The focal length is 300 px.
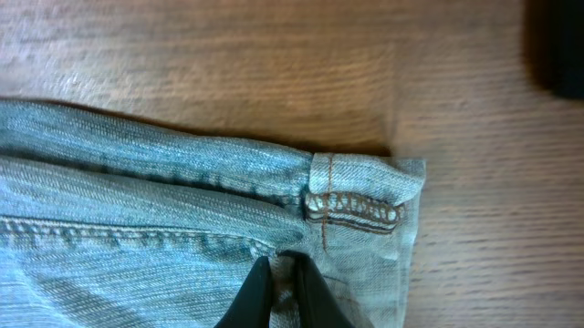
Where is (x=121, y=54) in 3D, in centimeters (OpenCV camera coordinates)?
(-5.4, -3.5, 9.4)

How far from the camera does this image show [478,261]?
0.117 m

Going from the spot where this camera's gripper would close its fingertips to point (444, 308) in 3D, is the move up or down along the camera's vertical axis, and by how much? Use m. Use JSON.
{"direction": "down", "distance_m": 0.026}

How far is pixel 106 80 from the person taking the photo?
96 mm

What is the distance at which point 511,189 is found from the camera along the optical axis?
108 millimetres

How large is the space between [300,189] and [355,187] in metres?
0.018

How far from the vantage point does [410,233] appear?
4.30 inches

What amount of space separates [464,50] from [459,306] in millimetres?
102

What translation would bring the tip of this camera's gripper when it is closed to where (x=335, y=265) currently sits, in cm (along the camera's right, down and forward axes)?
(1.7, 0.3, 1.4)

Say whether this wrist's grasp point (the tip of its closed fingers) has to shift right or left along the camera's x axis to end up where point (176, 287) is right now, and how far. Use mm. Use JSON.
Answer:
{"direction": "left", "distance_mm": 42}

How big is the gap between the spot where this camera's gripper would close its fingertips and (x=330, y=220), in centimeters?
2.2

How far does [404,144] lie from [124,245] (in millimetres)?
105

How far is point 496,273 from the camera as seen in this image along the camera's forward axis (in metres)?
0.119

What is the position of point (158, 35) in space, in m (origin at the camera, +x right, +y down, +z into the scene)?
(-0.041, -0.040, 0.093)

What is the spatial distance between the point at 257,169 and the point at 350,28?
54 mm

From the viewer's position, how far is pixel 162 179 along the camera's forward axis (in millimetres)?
103

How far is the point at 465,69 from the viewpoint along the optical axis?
3.79 inches

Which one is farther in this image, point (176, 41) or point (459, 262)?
point (459, 262)

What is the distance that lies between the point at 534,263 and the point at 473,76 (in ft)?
0.268

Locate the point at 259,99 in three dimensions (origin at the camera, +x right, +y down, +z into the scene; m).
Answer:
(-0.010, -0.021, 0.098)

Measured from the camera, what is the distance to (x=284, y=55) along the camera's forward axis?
0.094m

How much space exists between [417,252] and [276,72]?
0.087 metres

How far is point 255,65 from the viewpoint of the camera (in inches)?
3.75
